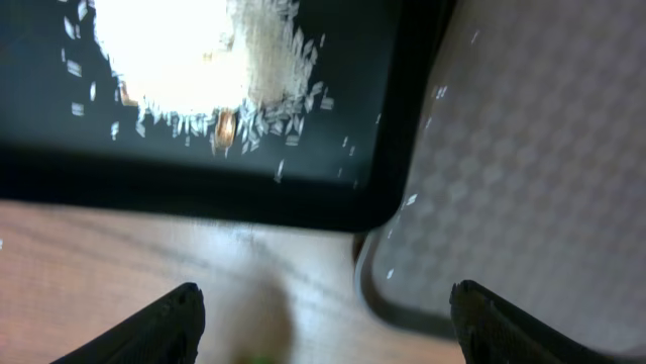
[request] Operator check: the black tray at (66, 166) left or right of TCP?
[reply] Left, I think.
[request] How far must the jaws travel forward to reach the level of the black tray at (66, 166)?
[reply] Around 10.4 cm to go.
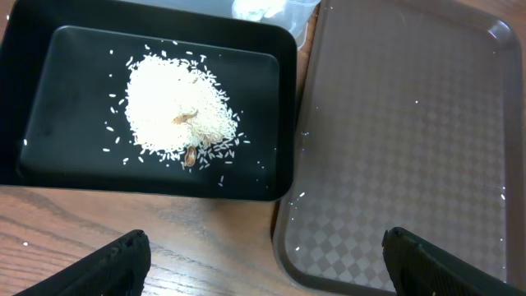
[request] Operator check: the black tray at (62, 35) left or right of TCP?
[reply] Left, I think.
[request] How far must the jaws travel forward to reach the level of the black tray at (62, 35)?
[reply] Around 23.7 cm to go.
